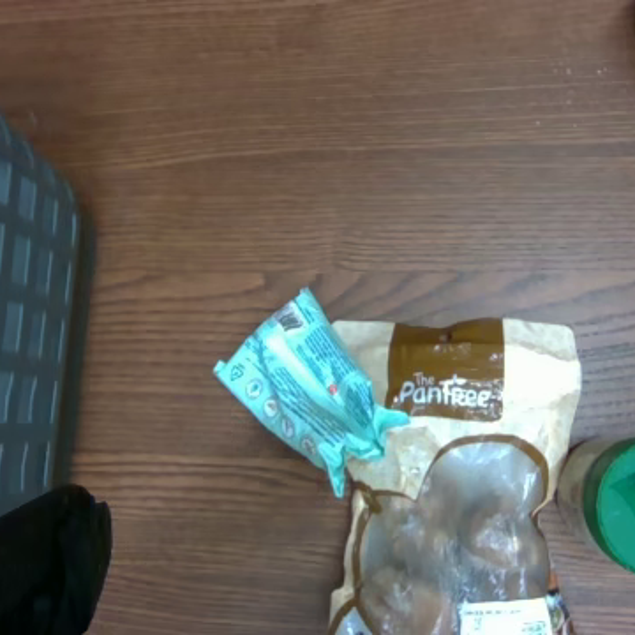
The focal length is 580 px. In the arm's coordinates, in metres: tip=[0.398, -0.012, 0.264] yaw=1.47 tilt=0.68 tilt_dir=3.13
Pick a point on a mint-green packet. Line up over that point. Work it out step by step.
Mint-green packet: pixel (291, 376)
Where the gripper would land: (402, 468)
Offset right in the image ≈ -0.065 m
Offset up in the image ≈ 0.052 m
Image right, in the arm's axes = (cos(yaw), sin(yaw)) = (cos(1.47), sin(1.47)) = (0.101, 0.995)
Image up, in the arm's axes = (-sin(yaw), cos(yaw)) = (-0.995, 0.101)
Move = offset right × image right + offset up × image up = -0.065 × (0.101, 0.995) + 0.052 × (-0.995, 0.101) = (-0.058, -0.059) m
Target = tip + move = (0.398, -0.012) + (-0.058, -0.059) = (0.340, -0.071) m
Distance to move = √((-0.058)² + (-0.059)²) = 0.083 m
Lined up before the move (within 0.02 m)? 0.083 ≥ 0.02, so no
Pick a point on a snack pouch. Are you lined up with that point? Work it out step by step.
Snack pouch: pixel (448, 570)
Where the gripper would land: (402, 468)
Offset right in the image ≈ 0.025 m
Offset up in the image ≈ -0.054 m
Image right, in the arm's axes = (cos(yaw), sin(yaw)) = (cos(1.47), sin(1.47)) = (0.101, 0.995)
Image up, in the arm's axes = (-sin(yaw), cos(yaw)) = (-0.995, 0.101)
Move = offset right × image right + offset up × image up = 0.025 × (0.101, 0.995) + (-0.054) × (-0.995, 0.101) = (0.056, 0.019) m
Target = tip + move = (0.398, -0.012) + (0.056, 0.019) = (0.454, 0.007) m
Distance to move = √(0.056² + 0.019²) = 0.059 m
Lined up (within 0.02 m)? 0.059 ≥ 0.02, so no
